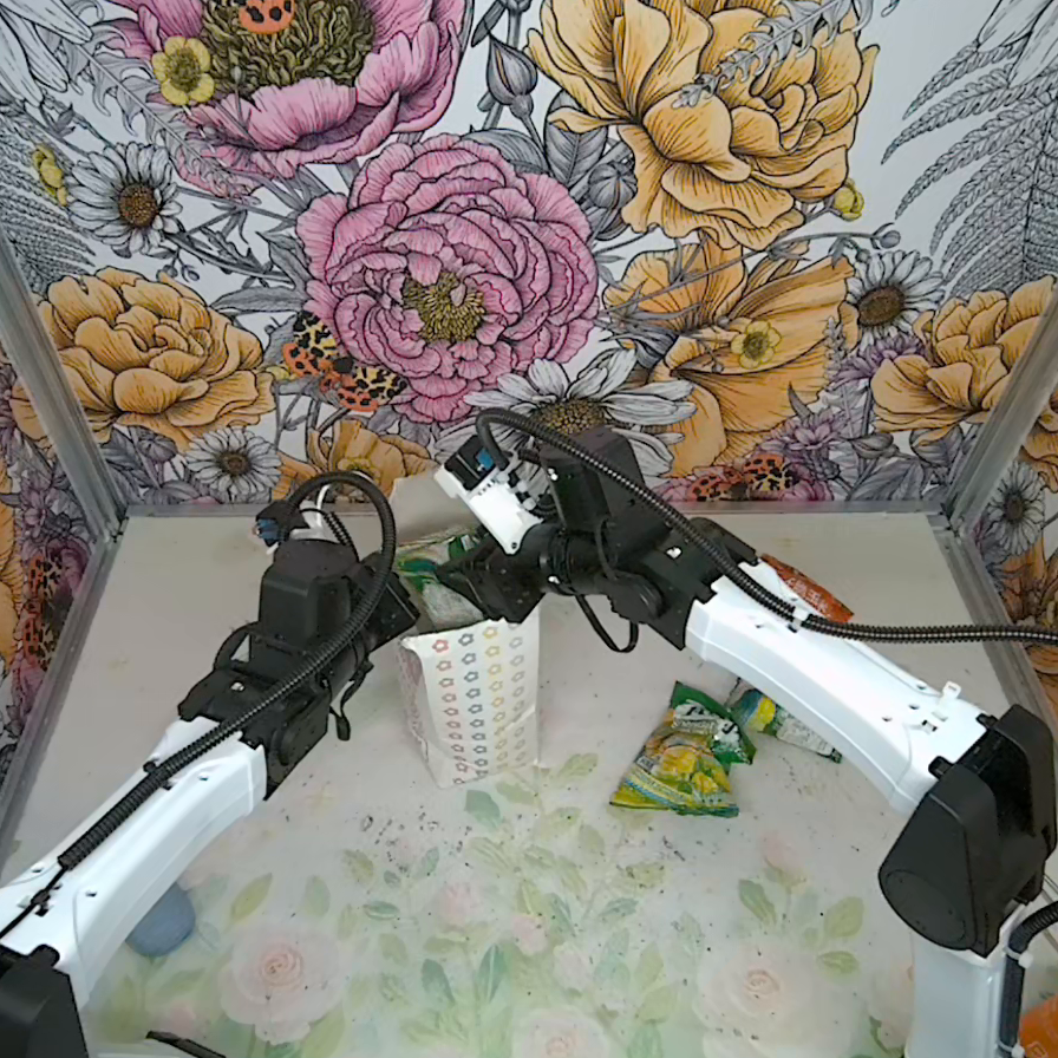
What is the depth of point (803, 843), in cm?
93.9
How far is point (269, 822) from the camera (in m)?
0.942
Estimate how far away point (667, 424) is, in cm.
117.2
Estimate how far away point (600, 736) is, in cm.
101.8
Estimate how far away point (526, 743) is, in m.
0.937
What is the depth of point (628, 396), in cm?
113.5
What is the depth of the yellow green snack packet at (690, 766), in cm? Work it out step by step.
Endpoints: (646, 740), (733, 791)
Real span ≈ 10.7 cm
Span in pixels = √((733 - 646)² + (791 - 740)²) = 101 px
Focal length ≈ 900 px
Distance from the camera = focal length × real span / span in pixels = 900 × 10.7 / 101 = 95.3 cm
